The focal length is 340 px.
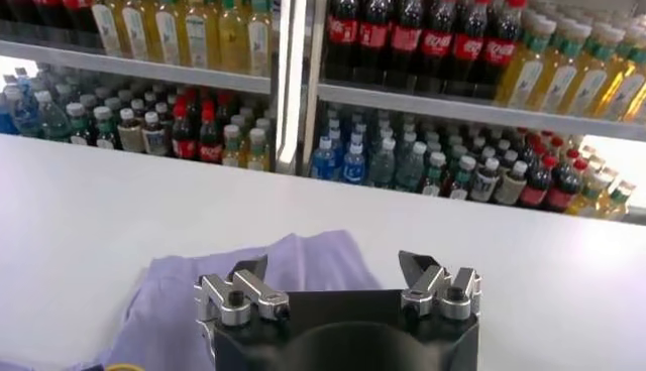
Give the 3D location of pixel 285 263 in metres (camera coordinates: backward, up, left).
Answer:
(-0.234, -0.052, 0.029)

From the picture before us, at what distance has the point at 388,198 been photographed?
0.314 m

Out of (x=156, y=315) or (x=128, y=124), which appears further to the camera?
(x=128, y=124)

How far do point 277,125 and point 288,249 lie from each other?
1.729ft

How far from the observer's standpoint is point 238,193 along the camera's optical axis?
0.296m

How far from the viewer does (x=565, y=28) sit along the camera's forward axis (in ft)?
2.352

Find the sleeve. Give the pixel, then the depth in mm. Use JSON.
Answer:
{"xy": [294, 265], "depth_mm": 234}

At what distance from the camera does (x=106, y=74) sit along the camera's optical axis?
3.505 feet

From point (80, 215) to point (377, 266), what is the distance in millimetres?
226

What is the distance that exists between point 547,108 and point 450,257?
0.725 metres

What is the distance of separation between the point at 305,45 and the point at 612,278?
63.2 cm

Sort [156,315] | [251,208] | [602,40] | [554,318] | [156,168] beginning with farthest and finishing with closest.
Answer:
[602,40]
[156,168]
[251,208]
[554,318]
[156,315]

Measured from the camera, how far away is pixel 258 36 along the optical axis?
75.7 centimetres

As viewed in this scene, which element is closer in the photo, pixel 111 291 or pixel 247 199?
pixel 111 291

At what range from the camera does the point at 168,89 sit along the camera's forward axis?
1066 mm

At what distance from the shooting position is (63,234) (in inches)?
9.24

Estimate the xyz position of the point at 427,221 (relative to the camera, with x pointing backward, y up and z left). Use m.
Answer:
(-0.292, -0.028, -0.088)

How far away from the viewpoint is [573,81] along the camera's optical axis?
75.5cm
